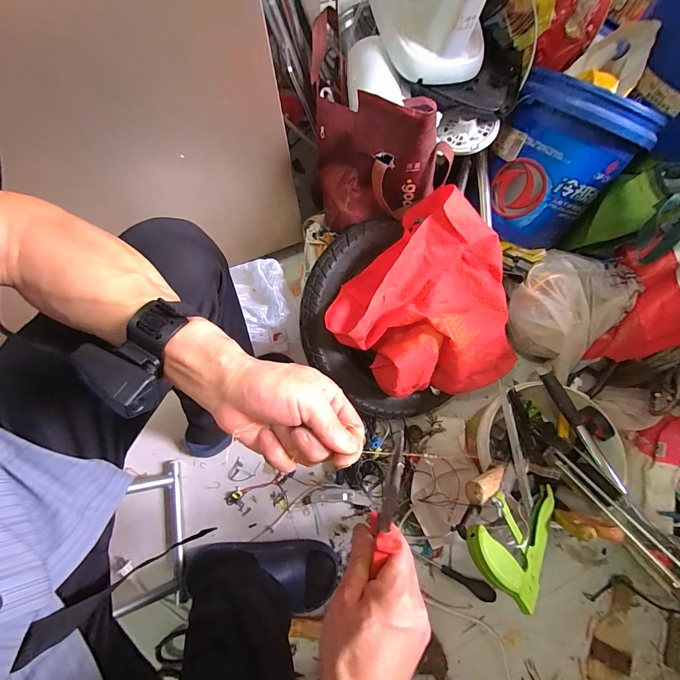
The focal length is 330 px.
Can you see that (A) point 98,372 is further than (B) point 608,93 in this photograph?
No

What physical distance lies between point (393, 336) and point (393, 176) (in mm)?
270

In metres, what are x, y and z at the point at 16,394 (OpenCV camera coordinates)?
(-0.330, 0.056, 0.336)

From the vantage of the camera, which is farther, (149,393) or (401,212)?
(401,212)

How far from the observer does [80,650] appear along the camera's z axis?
0.309m

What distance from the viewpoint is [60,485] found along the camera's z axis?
0.344 meters

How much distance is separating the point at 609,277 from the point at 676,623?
0.641 meters

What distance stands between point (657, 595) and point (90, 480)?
0.947 m

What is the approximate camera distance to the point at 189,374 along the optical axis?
10.67 inches

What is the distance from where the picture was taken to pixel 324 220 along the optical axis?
0.746 metres

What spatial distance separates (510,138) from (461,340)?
430mm

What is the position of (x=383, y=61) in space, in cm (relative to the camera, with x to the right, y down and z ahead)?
(7.2, -46.8, 55.2)

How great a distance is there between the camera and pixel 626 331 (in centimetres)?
63.2

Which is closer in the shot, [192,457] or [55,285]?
[55,285]

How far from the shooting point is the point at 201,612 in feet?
1.568

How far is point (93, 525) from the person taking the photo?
343 mm

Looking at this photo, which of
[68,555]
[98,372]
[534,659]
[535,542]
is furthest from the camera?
[534,659]

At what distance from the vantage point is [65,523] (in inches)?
12.76

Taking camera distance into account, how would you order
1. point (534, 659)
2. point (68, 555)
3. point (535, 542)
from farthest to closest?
point (534, 659) > point (535, 542) > point (68, 555)

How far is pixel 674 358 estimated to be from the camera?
551 millimetres

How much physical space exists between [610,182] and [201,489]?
1.002 metres

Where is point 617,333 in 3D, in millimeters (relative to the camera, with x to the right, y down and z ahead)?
(543, -13, 644)

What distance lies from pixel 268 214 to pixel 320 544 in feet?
2.288
